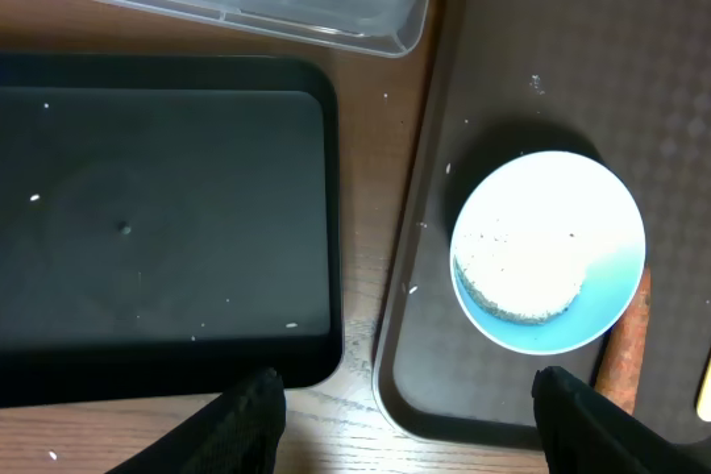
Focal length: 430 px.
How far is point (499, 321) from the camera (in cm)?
27.7
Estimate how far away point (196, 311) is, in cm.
27.3
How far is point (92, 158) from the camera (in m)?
0.26
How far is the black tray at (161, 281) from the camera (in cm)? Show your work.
Real span ≈ 20.6 cm
Edge pixels: (161, 57), (161, 394)
Apparent span = 394 − 57 = 337 px
Distance = focal length × real span ÷ apparent span = 430 × 20.6 ÷ 337 = 26.3 cm
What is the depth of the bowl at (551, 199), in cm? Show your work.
Real span ≈ 12.0 cm
Edge pixels: (547, 152), (547, 353)
Apparent span = 353 − 152 = 201 px
Distance = focal length × real span ÷ apparent span = 430 × 12.0 ÷ 201 = 25.7 cm
